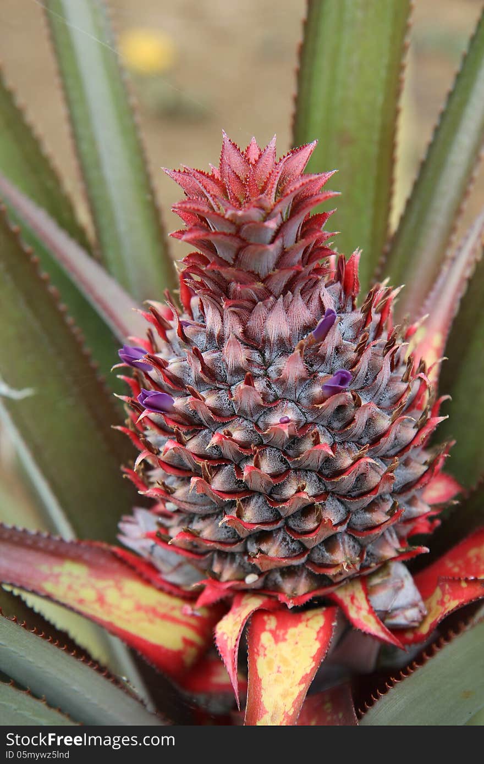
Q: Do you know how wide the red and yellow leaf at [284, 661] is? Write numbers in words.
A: Two centimetres
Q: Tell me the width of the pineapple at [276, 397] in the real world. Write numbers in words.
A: Nine centimetres
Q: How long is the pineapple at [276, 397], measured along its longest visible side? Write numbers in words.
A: Thirteen centimetres
